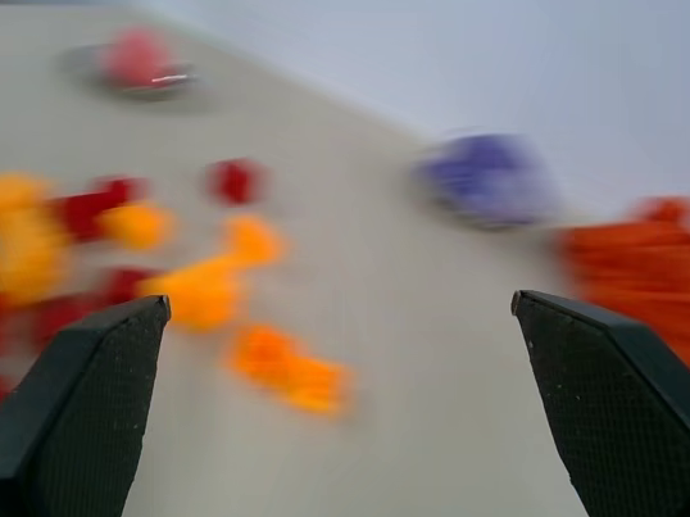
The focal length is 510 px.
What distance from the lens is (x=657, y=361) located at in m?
0.071

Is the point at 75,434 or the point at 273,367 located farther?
the point at 273,367

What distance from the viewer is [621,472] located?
0.071 metres

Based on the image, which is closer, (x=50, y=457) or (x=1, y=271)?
(x=50, y=457)

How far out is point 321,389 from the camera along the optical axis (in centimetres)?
29.2

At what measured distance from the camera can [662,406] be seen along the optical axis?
0.211ft

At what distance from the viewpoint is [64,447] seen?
6.0 cm

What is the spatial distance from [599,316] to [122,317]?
77mm

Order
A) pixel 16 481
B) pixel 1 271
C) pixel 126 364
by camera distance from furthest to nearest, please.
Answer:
pixel 1 271
pixel 126 364
pixel 16 481

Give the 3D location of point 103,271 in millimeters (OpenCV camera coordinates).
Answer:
(-148, 8, 303)

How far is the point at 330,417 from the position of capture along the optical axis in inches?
11.12

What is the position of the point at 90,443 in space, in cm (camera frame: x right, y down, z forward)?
(-3.5, 2.5, 6.6)

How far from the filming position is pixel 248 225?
0.405 meters

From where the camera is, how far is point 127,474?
0.265 feet

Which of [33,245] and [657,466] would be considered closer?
[657,466]

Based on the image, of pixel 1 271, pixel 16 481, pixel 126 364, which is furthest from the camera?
pixel 1 271

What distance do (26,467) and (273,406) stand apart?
0.759 feet

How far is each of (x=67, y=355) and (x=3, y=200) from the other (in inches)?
11.32

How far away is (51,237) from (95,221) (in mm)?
33

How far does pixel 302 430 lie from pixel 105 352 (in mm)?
216

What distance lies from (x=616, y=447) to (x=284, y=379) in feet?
0.768

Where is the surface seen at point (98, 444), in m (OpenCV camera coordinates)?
(-0.035, 0.026, 0.069)

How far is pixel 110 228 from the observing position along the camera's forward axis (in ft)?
1.075
